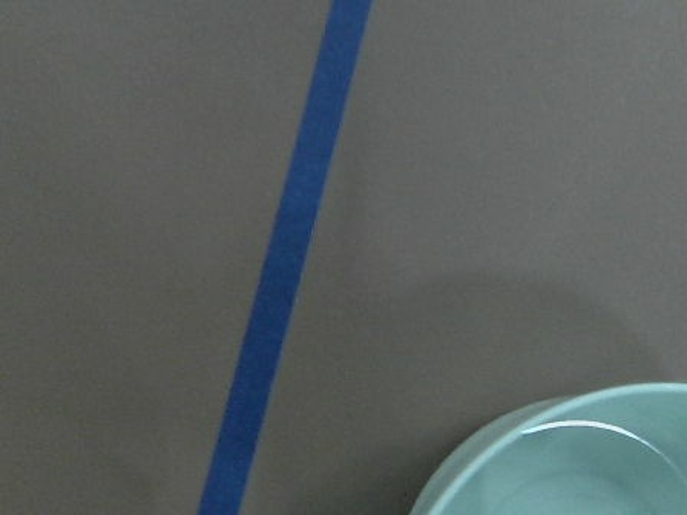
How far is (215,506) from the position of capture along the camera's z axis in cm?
18.7

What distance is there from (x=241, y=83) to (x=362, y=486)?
0.368 feet

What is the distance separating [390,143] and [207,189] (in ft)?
0.164

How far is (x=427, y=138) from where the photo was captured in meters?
0.195

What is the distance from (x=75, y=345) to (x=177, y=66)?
0.077 metres

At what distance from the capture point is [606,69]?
20.0cm

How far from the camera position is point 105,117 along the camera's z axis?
0.190 meters

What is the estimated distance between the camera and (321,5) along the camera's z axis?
0.637 feet

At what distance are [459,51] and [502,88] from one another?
0.051 ft

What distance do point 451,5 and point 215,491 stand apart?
0.476 feet

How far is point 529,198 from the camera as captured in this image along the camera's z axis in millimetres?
197

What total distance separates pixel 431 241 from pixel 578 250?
42mm

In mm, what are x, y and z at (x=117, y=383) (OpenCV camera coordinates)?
(-58, 33, 187)

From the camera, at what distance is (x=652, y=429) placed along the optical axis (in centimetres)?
18.9

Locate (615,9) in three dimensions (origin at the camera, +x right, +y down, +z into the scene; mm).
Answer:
(78, -71, 200)

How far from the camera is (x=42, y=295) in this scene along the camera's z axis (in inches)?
7.36

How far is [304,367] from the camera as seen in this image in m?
0.190

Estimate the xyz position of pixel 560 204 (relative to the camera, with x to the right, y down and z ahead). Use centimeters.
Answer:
(6.1, -1.5, 19.7)
